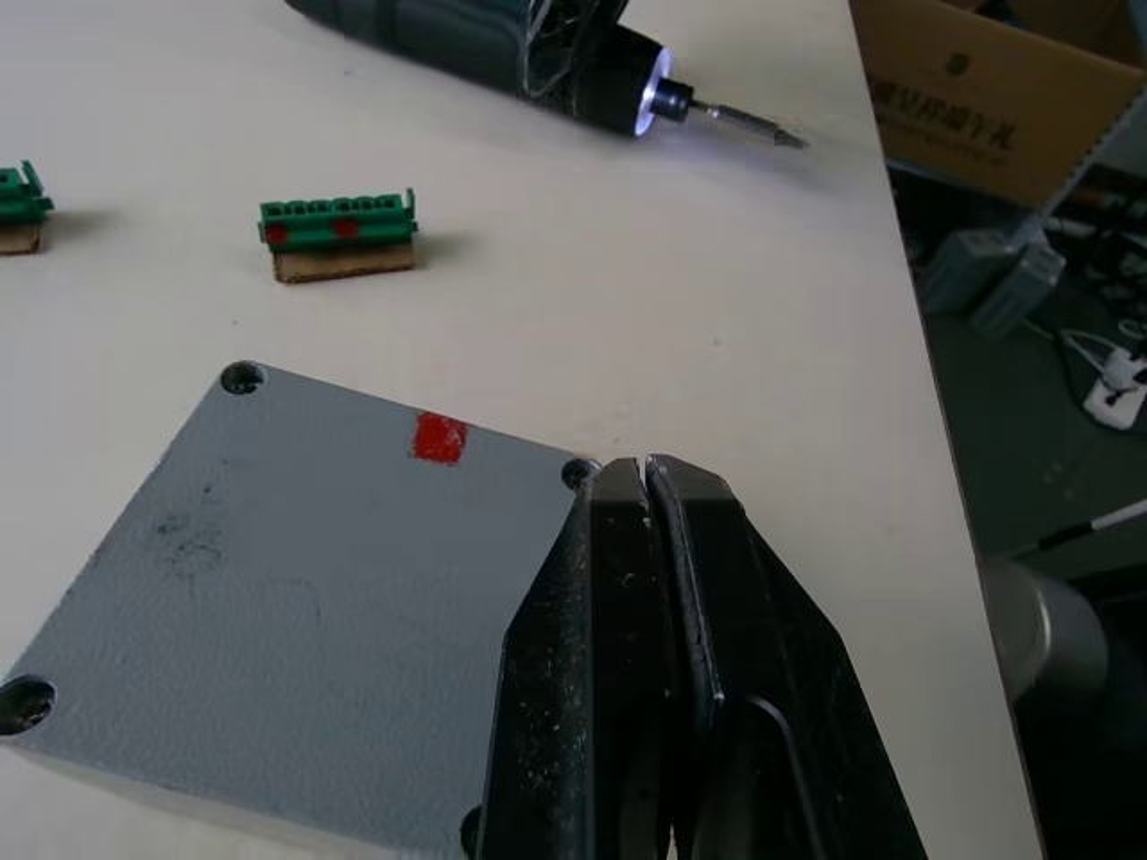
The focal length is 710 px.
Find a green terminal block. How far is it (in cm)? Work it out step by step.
Position in the image: (344, 223)
Endpoints: (258, 230), (412, 216)
Size in the image = sqrt((412 - 258)^2 + (230 - 216)^2) = 155 px
Actual size ≈ 4.6 cm
Distance = focal length * actual size / size in the image = 710 * 4.6 / 155 = 21.1 cm
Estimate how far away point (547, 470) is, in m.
0.135
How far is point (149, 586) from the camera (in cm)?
10.8
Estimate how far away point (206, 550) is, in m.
0.113
